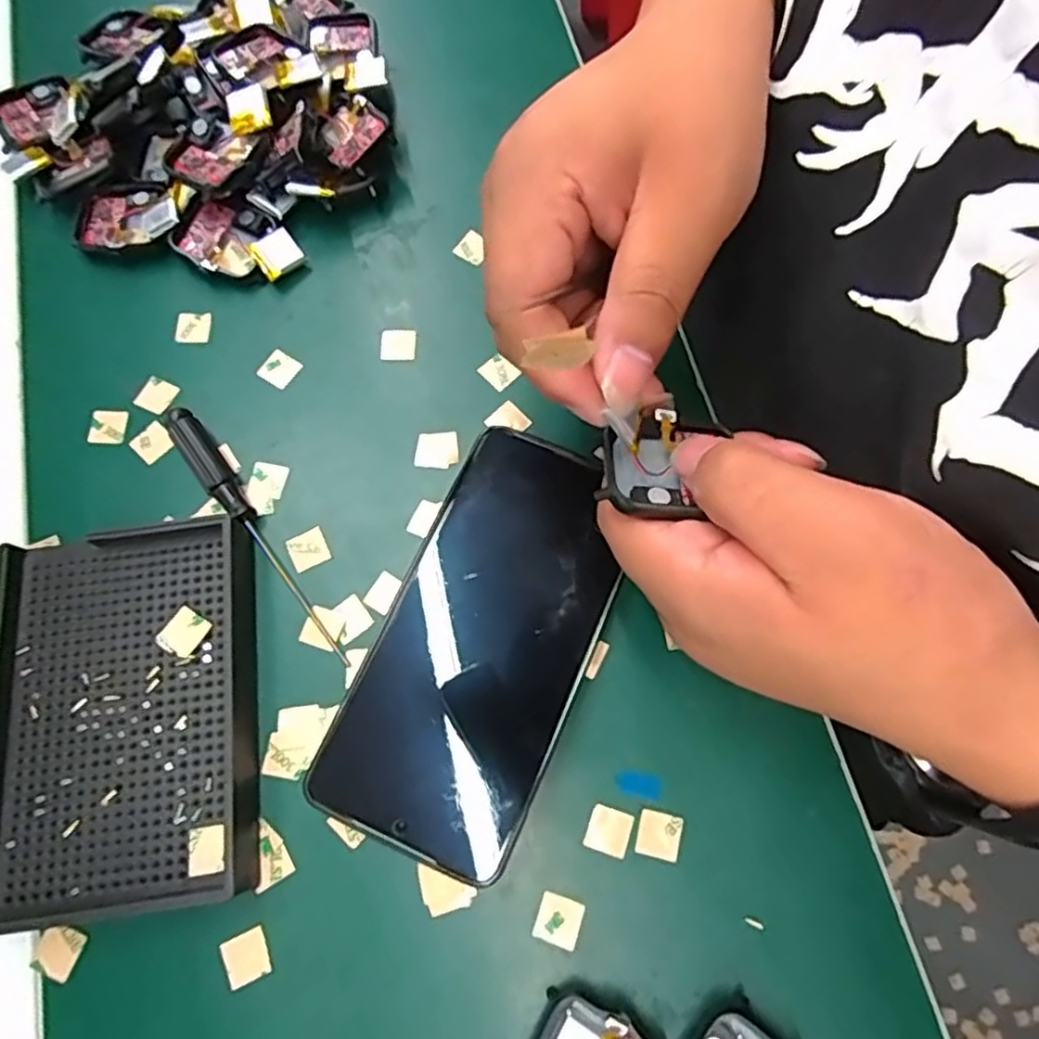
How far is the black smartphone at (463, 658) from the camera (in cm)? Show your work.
Opposite edges: (590, 458), (396, 847)
Real size across the view ≈ 16.9 cm
Apparent size = √((590 - 396)² + (847 - 458)²) = 435 px
Focal length ≈ 690 px
Distance from the camera = focal length · real size / apparent size = 690 · 16.9 / 435 = 26.8 cm
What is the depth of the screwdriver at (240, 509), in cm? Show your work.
Opposite edges: (170, 408), (346, 666)
Real size across the view ≈ 12.8 cm
Apparent size = √((346 - 170)² + (666 - 408)²) = 312 px
Distance from the camera = focal length · real size / apparent size = 690 · 12.8 / 312 = 28.3 cm
